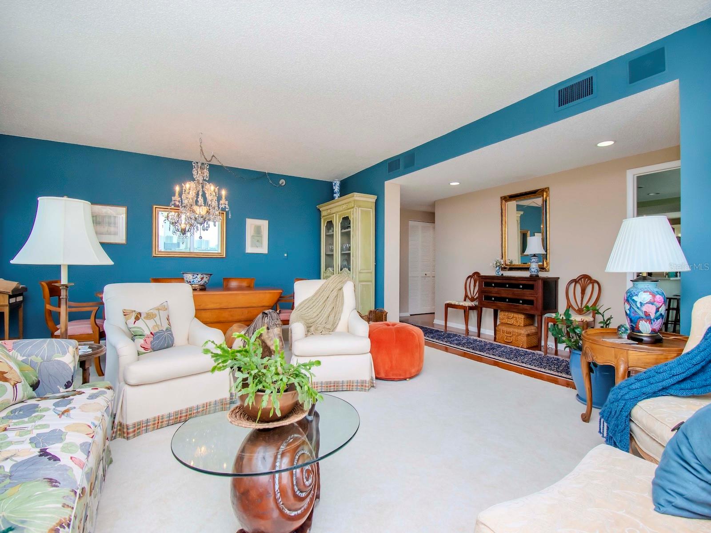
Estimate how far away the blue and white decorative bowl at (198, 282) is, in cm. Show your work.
Edges: (181, 273), (211, 273)
Physical span: about 33.8 cm
Span in the image = 211 - 181 = 30 px
Focal length: about 360 px
Depth = focal length * physical span / span in the image = 360 * 33.8 / 30 = 405.6 cm
